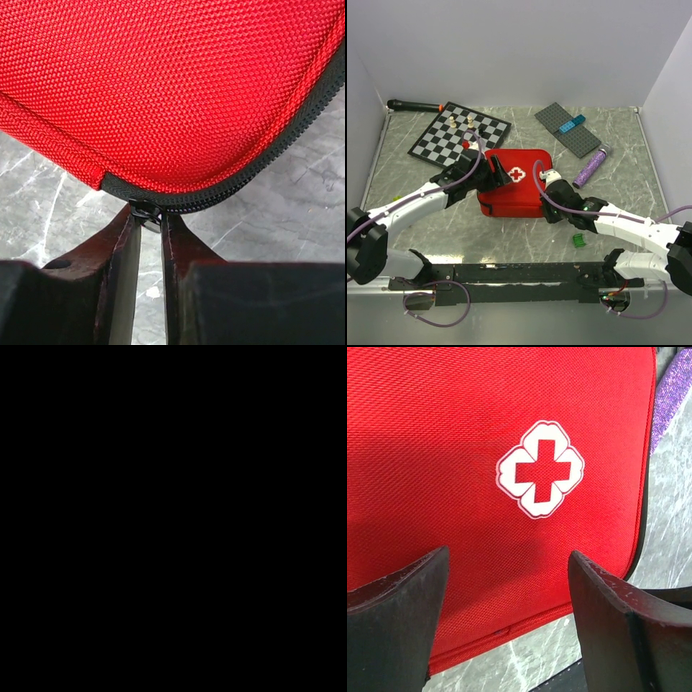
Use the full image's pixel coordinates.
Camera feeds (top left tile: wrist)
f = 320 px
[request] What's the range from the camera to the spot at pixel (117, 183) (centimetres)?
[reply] 12.0 cm, roughly.
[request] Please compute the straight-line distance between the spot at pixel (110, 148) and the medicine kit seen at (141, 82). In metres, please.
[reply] Close to 0.026 m.
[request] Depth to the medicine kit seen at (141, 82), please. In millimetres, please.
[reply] It's 108 mm away.
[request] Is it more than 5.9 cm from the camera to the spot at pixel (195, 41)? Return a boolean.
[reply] True
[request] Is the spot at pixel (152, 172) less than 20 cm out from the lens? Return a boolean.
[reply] True
